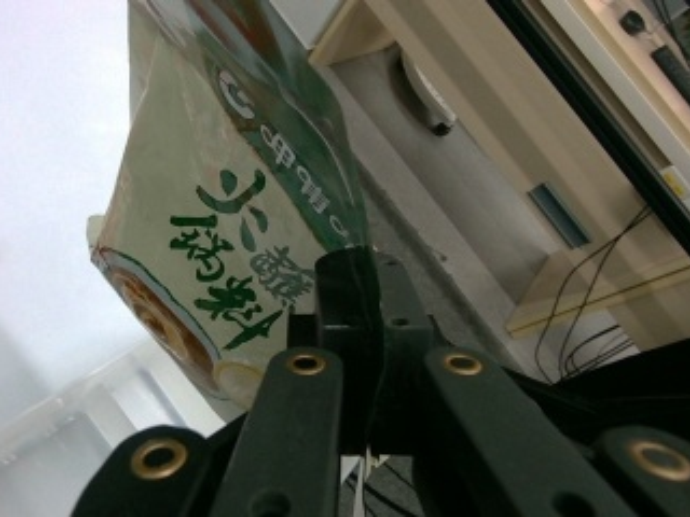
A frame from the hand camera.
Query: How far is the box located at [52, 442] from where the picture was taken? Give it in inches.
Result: 11.2
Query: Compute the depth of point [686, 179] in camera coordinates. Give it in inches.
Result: 44.4
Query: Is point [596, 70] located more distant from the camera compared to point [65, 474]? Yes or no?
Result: yes
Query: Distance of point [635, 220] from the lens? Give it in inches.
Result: 49.7
